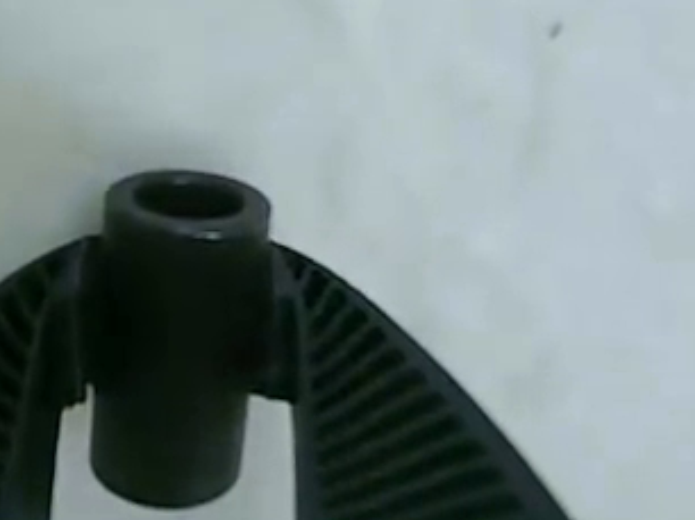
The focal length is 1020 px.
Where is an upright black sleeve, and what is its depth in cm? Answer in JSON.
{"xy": [180, 368], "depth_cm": 11.7}
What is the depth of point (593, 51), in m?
0.124
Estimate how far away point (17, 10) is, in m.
0.122
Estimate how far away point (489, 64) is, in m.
0.124
